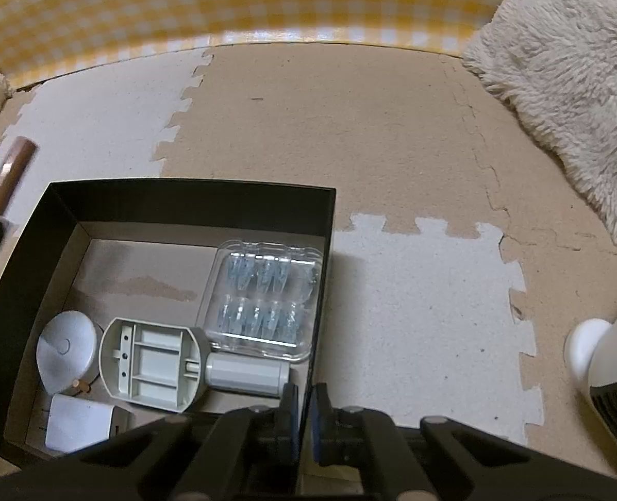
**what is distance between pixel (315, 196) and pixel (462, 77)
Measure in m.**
0.310 m

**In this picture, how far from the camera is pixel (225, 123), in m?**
0.348 m

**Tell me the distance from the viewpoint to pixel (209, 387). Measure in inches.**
8.2 in

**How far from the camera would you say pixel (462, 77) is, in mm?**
395 mm

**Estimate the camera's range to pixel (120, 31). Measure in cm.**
41.5 cm

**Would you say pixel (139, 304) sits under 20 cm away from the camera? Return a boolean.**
false

